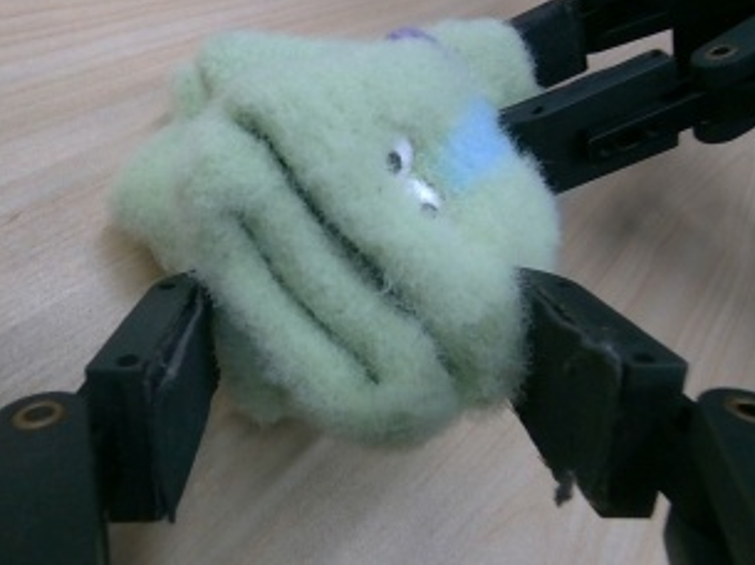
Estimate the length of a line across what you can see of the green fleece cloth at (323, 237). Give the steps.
Physical size: about 8.1 cm
Endpoints: (151, 246), (556, 225)
Size in the image = sqrt((556 - 151)^2 + (246 - 225)^2) = 406 px
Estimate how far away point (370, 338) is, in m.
0.081
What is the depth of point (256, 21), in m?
0.166
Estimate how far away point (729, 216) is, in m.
0.227
